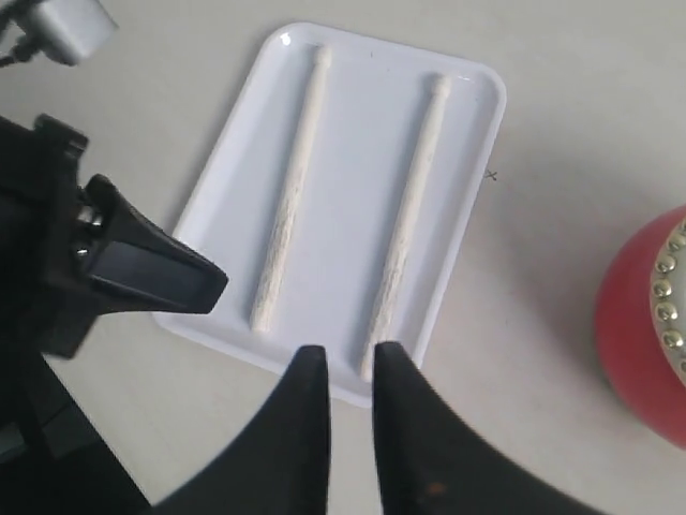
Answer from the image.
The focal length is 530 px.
1. is the point at <377, 322> further away than 300 millimeters from cam
Return JSON.
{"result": true}
2. Which lies at the greater depth: the point at <498, 94> or the point at <647, 401>? Return JSON.
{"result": "point at <498, 94>"}
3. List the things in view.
White tray, two sticks, red studded round object, black gripper parts, light tabletop
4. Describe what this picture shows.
Two pale wooden sticks lie in a white tray on a light surface, with a round red object with gold-coloured studs to the right and dark gripper parts at the left and bottom.
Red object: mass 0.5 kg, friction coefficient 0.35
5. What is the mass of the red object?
0.5 kg
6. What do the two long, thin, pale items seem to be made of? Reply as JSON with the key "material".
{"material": "wood"}
